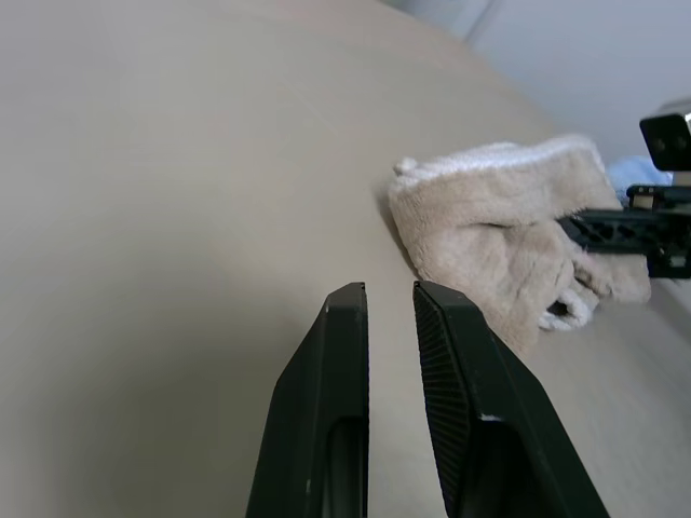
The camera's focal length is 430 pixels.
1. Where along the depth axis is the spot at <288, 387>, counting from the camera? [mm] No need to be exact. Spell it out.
Sixty-six millimetres.
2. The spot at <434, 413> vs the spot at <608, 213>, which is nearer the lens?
The spot at <434, 413>.
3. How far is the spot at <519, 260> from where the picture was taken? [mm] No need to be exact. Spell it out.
Two hundred twenty-five millimetres.
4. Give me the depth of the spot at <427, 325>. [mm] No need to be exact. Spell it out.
Eighty-four millimetres.
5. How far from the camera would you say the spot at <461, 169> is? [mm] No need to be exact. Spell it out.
Two hundred sixteen millimetres.
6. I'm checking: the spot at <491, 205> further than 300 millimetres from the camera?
Nope.
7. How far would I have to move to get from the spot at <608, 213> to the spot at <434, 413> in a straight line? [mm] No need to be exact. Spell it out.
Two hundred thirty-one millimetres.
